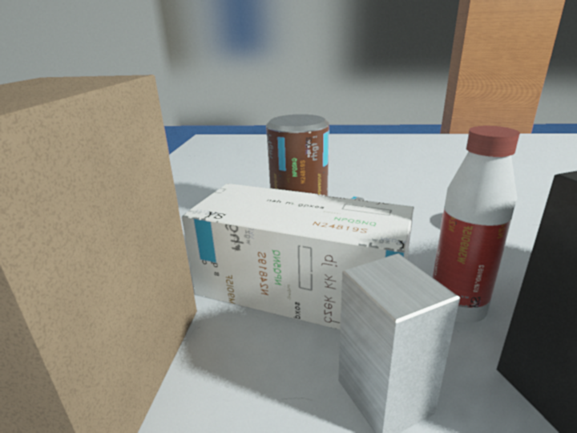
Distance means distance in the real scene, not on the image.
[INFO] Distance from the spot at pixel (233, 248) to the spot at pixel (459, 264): 168 mm
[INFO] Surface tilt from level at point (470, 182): 72°
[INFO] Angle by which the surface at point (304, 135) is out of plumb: 1°
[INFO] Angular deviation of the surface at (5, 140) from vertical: 0°
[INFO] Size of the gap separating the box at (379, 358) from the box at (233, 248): 18 mm
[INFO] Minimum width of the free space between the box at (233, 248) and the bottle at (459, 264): 21 mm
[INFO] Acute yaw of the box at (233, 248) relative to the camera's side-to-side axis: 21°
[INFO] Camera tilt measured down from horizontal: 27°
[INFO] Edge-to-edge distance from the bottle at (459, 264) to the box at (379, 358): 69 mm
